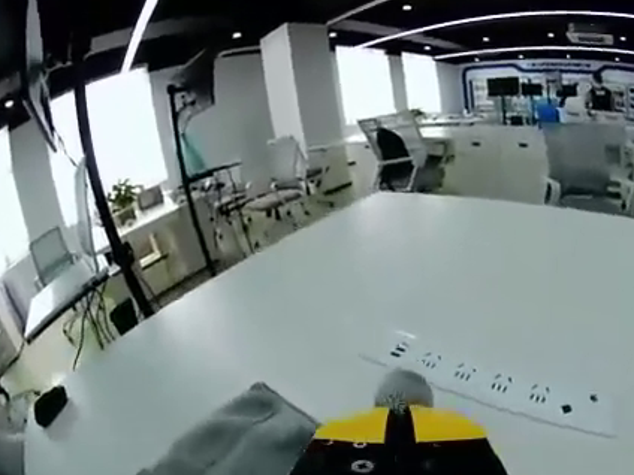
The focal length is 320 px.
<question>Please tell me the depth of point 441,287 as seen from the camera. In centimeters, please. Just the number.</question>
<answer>44.0</answer>
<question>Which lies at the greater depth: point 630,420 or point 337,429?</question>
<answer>point 630,420</answer>
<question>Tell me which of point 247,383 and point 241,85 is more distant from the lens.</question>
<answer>point 241,85</answer>
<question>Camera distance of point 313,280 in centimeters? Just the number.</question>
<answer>56.9</answer>
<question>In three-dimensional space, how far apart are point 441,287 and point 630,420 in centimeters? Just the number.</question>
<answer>32.5</answer>
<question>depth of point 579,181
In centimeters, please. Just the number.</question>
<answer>145.5</answer>
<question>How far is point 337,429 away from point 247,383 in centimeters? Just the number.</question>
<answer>30.8</answer>
